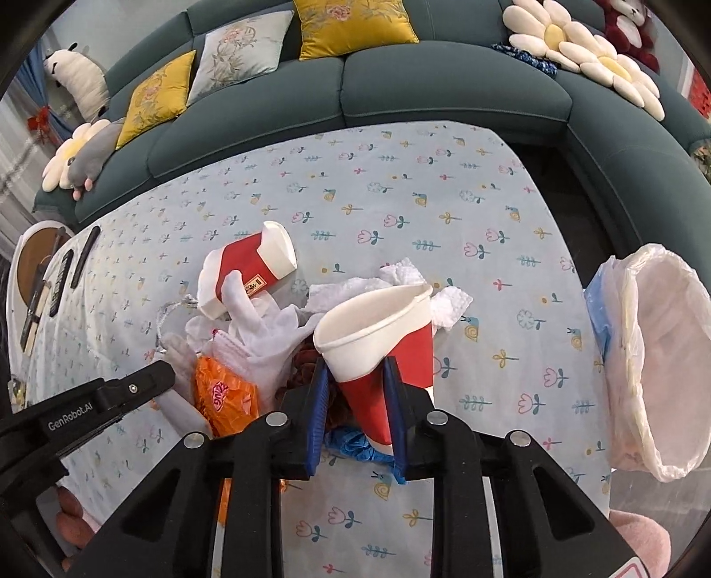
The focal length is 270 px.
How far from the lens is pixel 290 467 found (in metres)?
0.064

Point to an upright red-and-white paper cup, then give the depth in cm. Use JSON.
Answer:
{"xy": [381, 337], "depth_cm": 11.9}

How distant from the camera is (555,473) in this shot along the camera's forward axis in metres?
0.048

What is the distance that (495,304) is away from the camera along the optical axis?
0.202 metres

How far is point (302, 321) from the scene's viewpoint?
0.195 m

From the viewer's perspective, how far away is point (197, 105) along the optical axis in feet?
2.305

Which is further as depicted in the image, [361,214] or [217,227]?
[217,227]

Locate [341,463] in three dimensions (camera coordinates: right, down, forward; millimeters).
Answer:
(-11, 116, 170)

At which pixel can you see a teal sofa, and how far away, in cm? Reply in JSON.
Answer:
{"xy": [400, 89], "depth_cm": 54.6}

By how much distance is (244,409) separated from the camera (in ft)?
0.439

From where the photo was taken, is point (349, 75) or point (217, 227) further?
point (349, 75)

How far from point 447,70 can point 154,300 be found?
2.716ft

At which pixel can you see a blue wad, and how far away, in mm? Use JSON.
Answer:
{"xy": [355, 444], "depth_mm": 158}

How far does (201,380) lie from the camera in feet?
0.475

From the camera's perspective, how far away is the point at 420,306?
0.136 m

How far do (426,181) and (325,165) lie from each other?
125 millimetres

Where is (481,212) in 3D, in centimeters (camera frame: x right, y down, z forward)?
(12.2, -8.5, 24.2)

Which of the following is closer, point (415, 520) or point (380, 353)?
point (380, 353)

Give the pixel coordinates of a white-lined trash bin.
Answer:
[657,355]

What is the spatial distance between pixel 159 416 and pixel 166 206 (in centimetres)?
32.3

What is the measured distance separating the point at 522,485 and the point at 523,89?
87.4 cm
